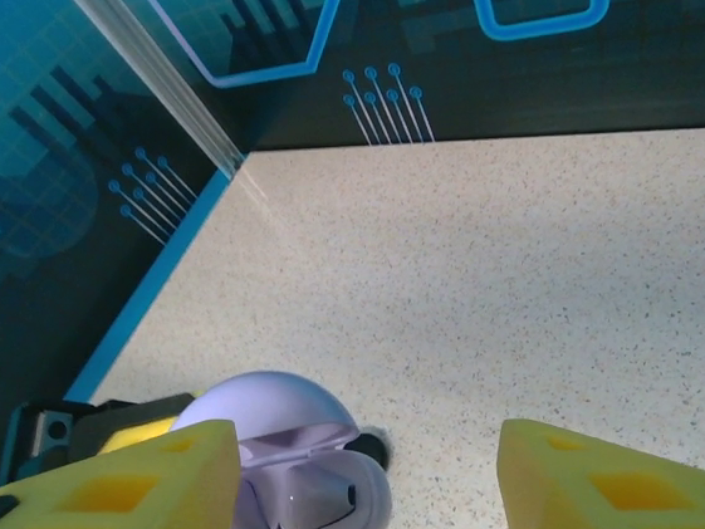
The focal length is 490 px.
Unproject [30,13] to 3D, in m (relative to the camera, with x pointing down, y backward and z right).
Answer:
(-0.347, -0.676, -0.444)

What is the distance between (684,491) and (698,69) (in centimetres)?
58.6

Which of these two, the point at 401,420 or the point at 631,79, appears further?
the point at 631,79

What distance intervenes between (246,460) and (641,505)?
0.251 feet

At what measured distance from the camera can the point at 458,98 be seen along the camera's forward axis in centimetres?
65.1

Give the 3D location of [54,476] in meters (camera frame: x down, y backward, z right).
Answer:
(0.030, -0.070, -0.042)

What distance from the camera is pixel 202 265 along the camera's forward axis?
0.785 m

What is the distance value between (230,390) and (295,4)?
0.639m

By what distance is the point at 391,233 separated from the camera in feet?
2.143

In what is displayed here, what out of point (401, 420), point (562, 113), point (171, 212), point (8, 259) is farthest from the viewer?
point (171, 212)

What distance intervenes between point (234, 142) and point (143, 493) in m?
0.933

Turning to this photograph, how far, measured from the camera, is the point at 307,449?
11.0 cm

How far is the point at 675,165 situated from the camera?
0.531 meters

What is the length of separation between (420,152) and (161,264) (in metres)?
0.476

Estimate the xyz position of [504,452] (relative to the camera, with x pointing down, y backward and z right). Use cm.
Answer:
(3.5, -9.0, 2.8)

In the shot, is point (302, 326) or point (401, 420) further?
point (302, 326)

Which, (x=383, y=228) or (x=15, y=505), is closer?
(x=15, y=505)

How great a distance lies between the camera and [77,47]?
0.729m

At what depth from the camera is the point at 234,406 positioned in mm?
104

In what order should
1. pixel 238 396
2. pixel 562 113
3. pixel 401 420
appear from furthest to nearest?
pixel 562 113 → pixel 401 420 → pixel 238 396

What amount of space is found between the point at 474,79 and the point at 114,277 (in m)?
0.633

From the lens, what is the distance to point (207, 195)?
0.923m

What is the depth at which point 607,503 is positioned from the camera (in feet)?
0.202
